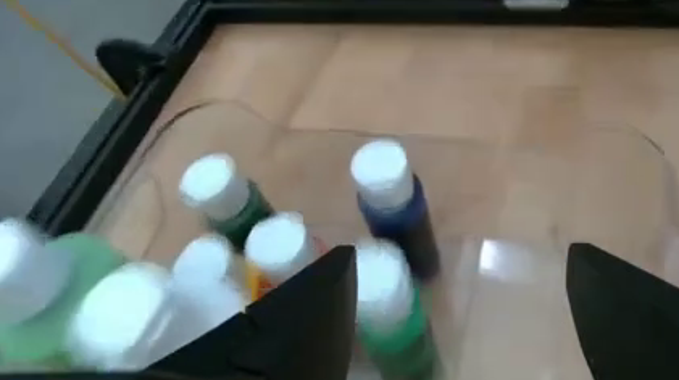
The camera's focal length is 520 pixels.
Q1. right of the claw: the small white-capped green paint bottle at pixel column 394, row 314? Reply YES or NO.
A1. NO

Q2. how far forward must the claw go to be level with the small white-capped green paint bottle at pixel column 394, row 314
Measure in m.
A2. 0.082 m

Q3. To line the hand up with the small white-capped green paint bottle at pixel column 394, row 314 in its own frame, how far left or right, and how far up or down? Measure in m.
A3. left by 0.017 m, down by 0.071 m

